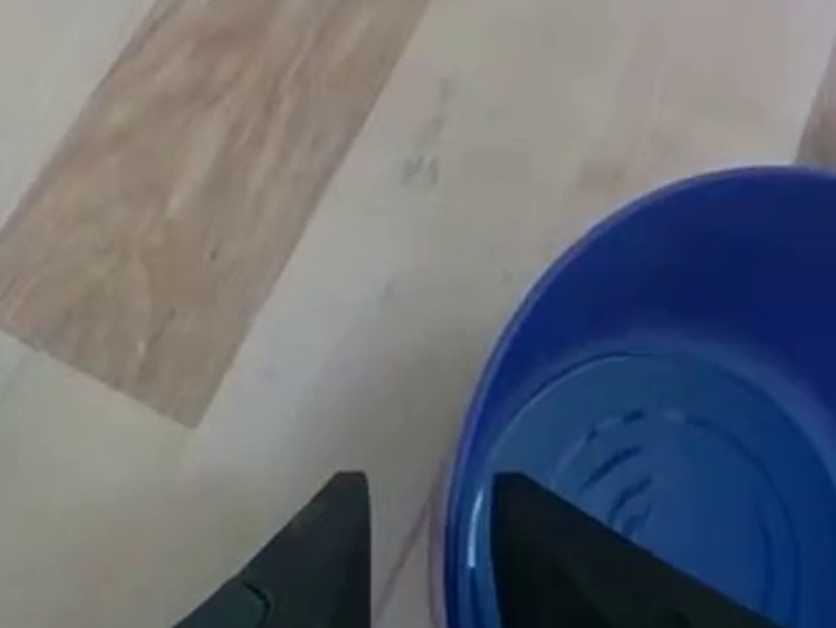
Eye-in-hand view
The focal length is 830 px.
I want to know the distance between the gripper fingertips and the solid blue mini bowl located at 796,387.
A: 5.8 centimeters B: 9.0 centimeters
B: 9.0 centimeters
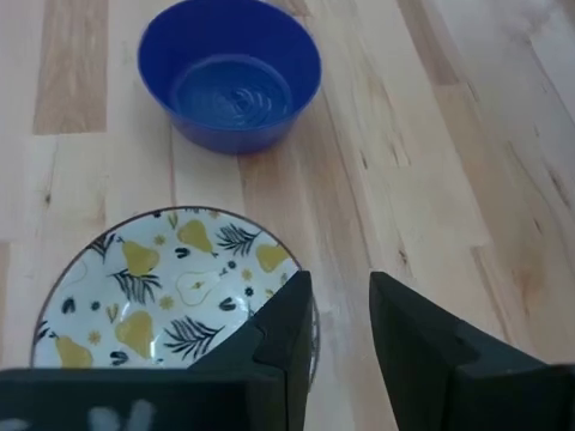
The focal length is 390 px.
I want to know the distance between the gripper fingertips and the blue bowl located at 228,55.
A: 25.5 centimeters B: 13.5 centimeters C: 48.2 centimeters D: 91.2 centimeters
A: 25.5 centimeters
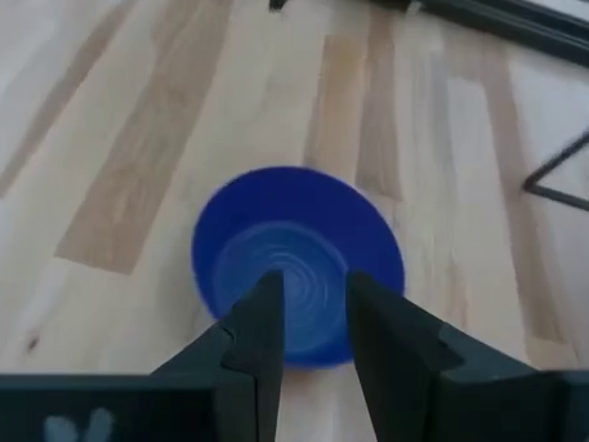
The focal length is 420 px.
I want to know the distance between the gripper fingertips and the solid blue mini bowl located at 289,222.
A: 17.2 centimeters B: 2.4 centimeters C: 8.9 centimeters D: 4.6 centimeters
A: 17.2 centimeters
